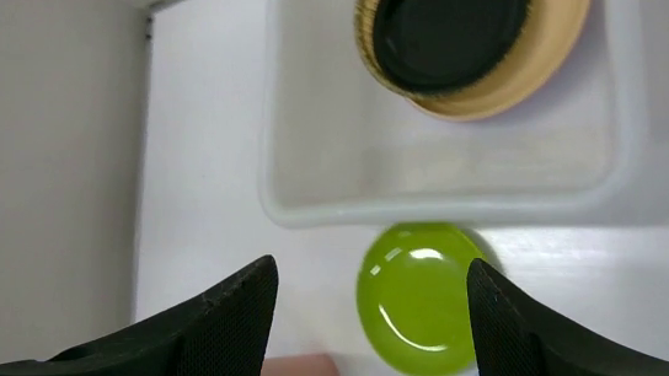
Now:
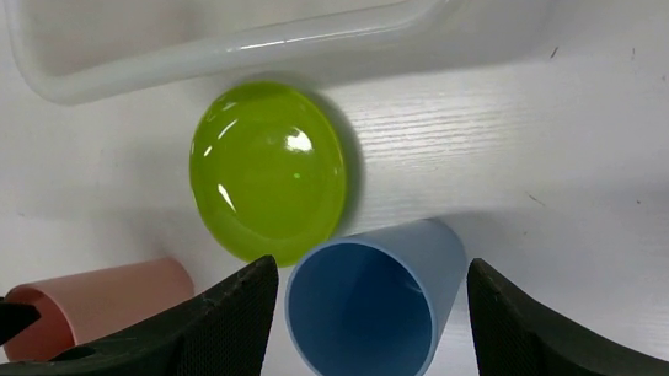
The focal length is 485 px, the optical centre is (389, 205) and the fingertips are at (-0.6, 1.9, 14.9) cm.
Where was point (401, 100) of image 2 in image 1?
[550, 247]
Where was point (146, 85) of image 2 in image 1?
[357, 223]
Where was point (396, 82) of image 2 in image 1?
[547, 232]
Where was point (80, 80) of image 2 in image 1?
[305, 214]
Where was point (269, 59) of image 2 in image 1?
[454, 214]
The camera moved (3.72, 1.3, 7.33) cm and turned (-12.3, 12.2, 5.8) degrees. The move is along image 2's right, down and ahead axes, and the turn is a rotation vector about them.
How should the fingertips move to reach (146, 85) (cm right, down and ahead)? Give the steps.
Same point in image 1: (357, 223)
Lens distortion: small
With the camera's turn undone = (357, 223) rotated by (12.3, -12.2, -5.8) degrees = (245, 125)
Parallax in x = 245 - 146 = 99 px
Pixels from centre = 245 - 389 = -144 px
Depth = (focal length × move right - pixels from centre × move ahead) / parallax = (485 × 3.72 - (-144) × 7.33) / 99 = (1804.2 - (-1055.52)) / 99 = 2859.72 / 99 = 28.9 cm
Right of the camera = (x - centre x) × depth / focal length = (146 - 389) × 28.9 / 485 = -14.5 cm
Down from the camera = (y - centre y) × depth / focal length = (85 - 205) × 28.9 / 485 = -7.2 cm
From the fingertips = (right, down, depth) - fingertips = (-14.5, -7.2, 28.9) - (-0.6, 1.9, 14.9) = (-13.9, -9.1, 14.0) cm
If I closed now, would that point be between the fingertips? no
